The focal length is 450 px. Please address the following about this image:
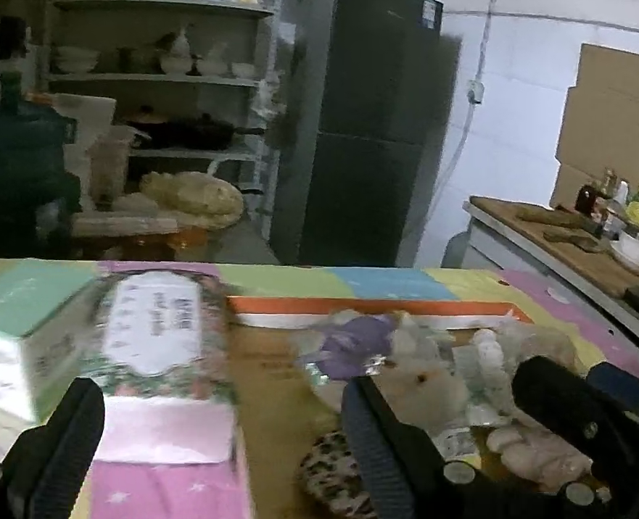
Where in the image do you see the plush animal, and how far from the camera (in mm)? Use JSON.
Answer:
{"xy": [418, 384], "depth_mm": 228}

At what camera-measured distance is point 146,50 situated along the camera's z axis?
5.636 ft

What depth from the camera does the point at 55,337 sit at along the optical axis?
0.223 meters

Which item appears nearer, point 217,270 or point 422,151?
point 217,270

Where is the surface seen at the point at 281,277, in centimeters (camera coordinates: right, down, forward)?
(-4.0, 1.9, 46.5)

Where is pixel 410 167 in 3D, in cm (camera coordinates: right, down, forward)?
(47.0, -45.8, 218.1)

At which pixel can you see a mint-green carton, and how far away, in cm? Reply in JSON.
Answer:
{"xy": [12, 349], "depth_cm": 19.2}

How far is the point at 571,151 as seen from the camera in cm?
147.2

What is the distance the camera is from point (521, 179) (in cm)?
175.1

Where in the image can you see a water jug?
(10,167)

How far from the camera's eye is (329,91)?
71.56 inches

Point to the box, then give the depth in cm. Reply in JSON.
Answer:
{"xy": [281, 486], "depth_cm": 22.5}

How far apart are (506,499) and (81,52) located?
2.007 meters

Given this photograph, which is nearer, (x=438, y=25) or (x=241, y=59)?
(x=438, y=25)

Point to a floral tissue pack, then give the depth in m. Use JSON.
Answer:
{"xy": [157, 341], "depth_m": 0.231}

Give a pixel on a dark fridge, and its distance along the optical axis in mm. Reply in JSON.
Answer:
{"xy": [365, 123], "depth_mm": 1954}

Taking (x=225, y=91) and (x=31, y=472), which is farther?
(x=225, y=91)

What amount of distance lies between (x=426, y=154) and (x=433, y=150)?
47mm

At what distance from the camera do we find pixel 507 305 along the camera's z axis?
1.408 feet

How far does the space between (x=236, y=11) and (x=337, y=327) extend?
191.6cm

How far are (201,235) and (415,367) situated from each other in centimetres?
86.2

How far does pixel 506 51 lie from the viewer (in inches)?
68.19

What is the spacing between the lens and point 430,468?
0.274ft
